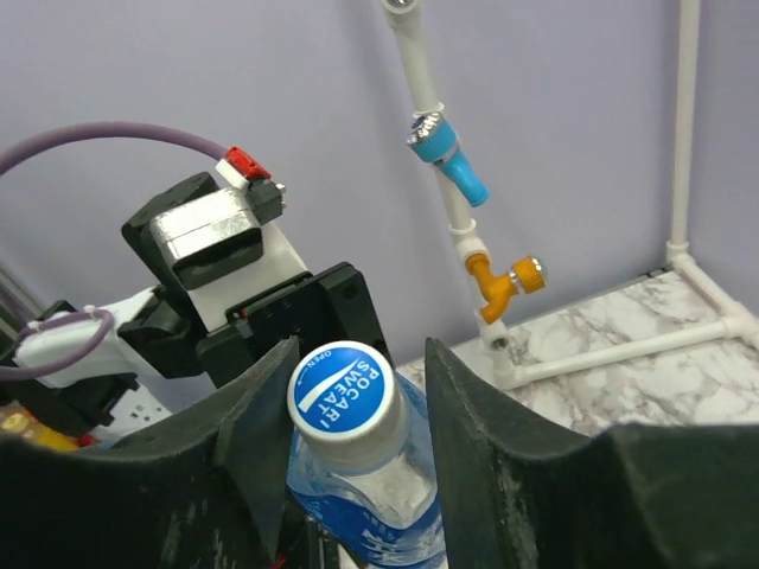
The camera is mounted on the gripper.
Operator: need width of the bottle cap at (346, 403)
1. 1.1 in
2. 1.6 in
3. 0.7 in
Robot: 1
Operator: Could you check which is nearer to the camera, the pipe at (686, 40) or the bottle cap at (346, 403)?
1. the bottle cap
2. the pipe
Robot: 1
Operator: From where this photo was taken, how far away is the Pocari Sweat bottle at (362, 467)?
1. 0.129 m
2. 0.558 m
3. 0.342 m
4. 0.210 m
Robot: 1
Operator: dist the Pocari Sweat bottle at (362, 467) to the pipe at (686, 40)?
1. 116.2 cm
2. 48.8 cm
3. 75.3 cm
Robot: 3
